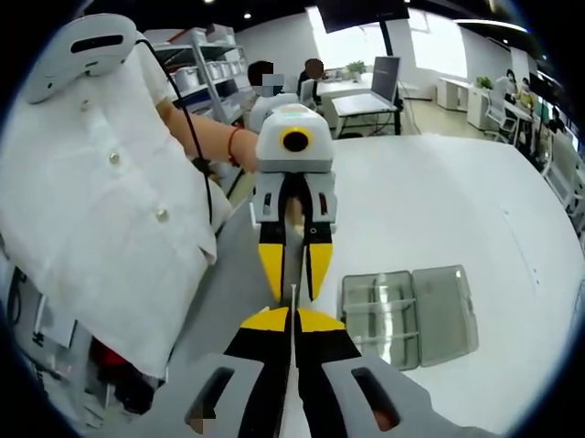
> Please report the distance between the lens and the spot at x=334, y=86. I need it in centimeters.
196.3
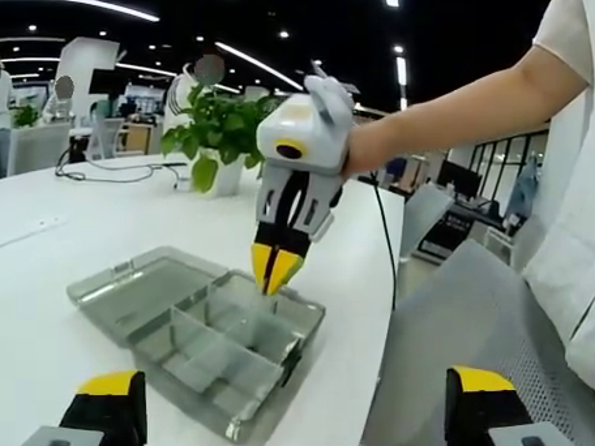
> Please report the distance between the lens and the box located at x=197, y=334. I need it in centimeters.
20.7
